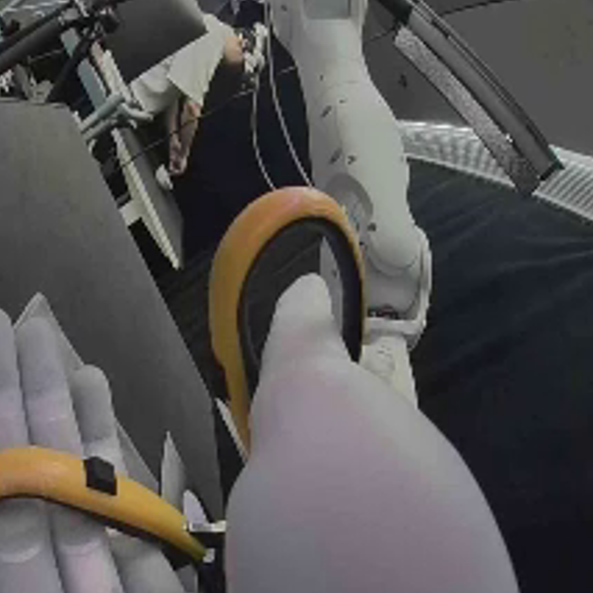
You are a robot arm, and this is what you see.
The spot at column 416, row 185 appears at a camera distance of 2.1 meters.
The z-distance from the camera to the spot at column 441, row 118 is 2.0 meters.
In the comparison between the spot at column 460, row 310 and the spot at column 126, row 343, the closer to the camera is the spot at column 126, row 343.
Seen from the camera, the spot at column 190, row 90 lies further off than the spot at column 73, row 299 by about 1.1 meters.
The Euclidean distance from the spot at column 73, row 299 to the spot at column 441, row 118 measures 2.1 meters.
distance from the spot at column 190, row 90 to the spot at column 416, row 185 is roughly 1.3 meters
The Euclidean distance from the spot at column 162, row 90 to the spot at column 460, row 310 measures 1.3 meters.
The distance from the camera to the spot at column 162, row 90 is 1.4 meters.
